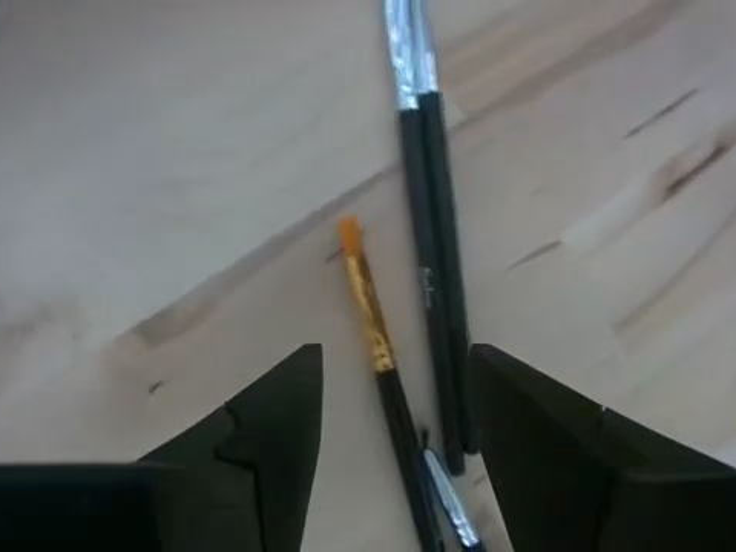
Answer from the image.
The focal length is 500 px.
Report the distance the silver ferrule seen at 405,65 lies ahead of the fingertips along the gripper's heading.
approximately 5.8 cm
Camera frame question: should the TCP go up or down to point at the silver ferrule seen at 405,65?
up
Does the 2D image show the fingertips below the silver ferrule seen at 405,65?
yes
